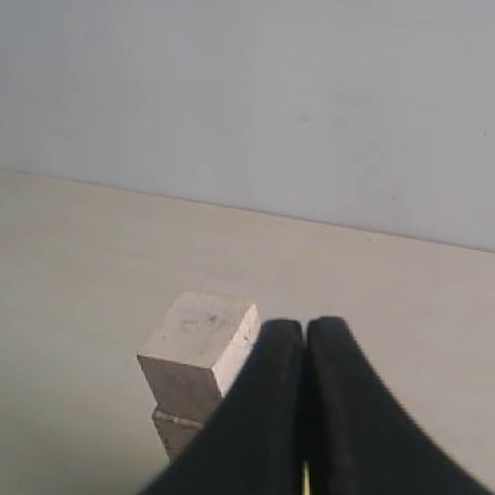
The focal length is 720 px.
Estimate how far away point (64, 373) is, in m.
0.648
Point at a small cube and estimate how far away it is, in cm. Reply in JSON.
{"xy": [195, 354], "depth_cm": 31.0}
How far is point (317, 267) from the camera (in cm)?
71.1
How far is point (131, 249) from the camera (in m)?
0.796
